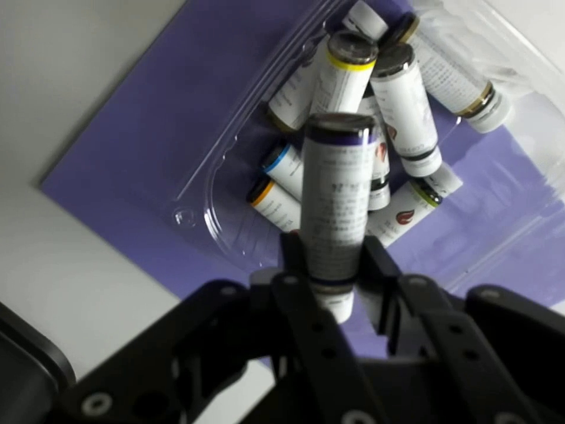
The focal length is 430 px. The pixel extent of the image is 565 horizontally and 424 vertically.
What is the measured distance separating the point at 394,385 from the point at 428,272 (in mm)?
248

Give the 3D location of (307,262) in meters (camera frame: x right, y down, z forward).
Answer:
(0.009, 0.019, 0.159)

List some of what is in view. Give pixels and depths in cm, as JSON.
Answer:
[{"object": "tray", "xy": [212, 202], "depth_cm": 30.4}, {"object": "small white bottle", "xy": [338, 194], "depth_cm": 14.6}]

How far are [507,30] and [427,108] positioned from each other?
64mm

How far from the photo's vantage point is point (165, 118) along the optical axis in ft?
0.908

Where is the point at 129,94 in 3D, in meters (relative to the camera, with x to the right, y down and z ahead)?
(-0.098, -0.075, 0.271)

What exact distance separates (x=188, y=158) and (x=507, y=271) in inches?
9.45

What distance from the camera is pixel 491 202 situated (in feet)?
0.967

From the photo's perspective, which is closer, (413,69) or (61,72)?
(413,69)

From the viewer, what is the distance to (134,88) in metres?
0.268

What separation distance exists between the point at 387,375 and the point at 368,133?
0.252ft

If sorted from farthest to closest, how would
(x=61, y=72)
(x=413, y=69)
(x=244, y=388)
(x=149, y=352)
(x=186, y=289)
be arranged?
(x=244, y=388) > (x=186, y=289) > (x=61, y=72) > (x=413, y=69) > (x=149, y=352)

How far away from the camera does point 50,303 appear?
1.190 ft

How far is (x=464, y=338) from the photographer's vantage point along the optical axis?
9.8cm

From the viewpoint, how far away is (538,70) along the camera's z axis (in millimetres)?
254

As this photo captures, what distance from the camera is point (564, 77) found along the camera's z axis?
25.5 centimetres

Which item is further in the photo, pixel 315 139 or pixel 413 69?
pixel 413 69

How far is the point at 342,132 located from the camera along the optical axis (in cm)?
13.9
